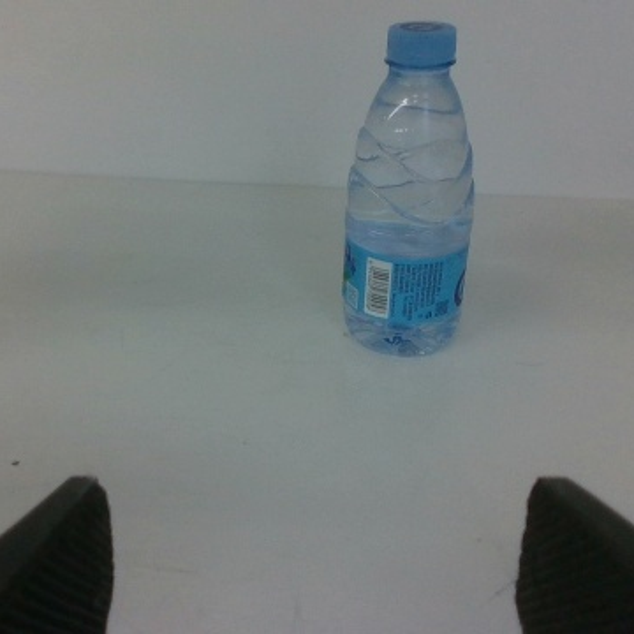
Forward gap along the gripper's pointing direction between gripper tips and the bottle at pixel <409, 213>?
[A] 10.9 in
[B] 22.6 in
A
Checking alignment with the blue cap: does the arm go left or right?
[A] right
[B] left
A
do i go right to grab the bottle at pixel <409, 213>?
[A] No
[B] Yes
B
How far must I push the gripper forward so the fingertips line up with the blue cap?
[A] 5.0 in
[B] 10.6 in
B
